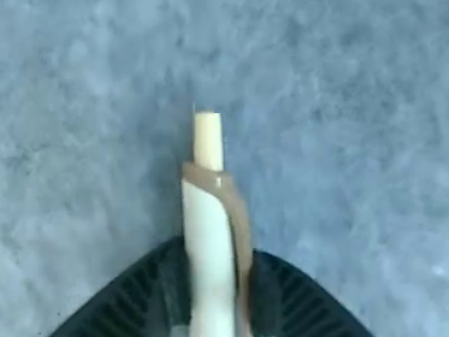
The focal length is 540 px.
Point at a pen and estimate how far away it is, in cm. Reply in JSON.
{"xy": [210, 222], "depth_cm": 10.7}
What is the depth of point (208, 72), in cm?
10.4
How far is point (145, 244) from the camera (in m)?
0.112
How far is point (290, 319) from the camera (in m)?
0.099
